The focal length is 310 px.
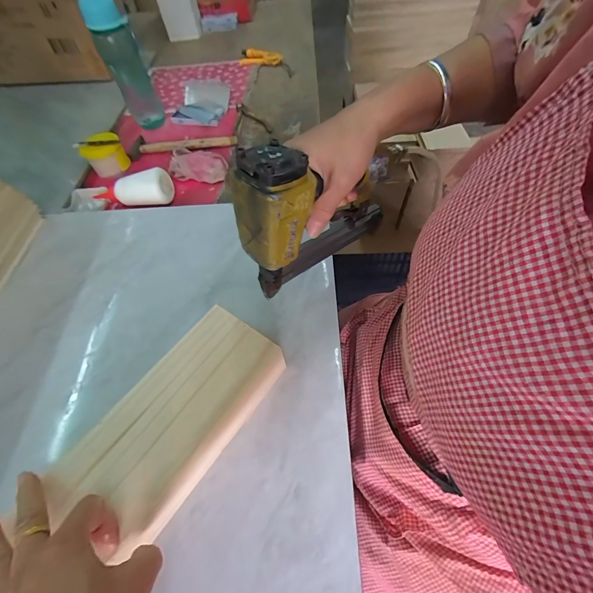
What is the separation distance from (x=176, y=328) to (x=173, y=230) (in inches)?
7.33

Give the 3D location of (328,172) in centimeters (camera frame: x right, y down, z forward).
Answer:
(2.9, -11.4, 28.3)

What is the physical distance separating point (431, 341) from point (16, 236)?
674mm

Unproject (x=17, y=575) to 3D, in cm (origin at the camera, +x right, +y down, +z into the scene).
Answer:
(-18.0, 18.0, 19.8)

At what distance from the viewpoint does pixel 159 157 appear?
0.706 meters

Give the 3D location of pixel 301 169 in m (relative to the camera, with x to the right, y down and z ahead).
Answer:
(0.004, -0.103, 0.249)

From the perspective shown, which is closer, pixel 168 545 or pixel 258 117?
pixel 168 545

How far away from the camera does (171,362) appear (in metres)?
0.334

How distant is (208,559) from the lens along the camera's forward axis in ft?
0.944

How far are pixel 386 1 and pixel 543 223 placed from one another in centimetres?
83.6

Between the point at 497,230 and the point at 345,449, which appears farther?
the point at 345,449

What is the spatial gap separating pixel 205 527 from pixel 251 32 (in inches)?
57.53

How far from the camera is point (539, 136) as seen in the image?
6.56 inches

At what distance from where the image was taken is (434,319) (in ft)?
0.610

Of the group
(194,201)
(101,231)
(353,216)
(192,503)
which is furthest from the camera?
(194,201)

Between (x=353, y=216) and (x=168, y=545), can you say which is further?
(x=353, y=216)

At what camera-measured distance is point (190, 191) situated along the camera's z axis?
62.5 cm

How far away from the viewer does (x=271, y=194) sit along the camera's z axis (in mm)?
240

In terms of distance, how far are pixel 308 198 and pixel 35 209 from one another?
55.8 cm

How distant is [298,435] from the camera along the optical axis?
345 mm

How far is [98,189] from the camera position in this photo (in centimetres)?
62.9

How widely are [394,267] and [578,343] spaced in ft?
2.704

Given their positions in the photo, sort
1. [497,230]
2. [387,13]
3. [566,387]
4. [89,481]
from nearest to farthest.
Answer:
[566,387]
[497,230]
[89,481]
[387,13]
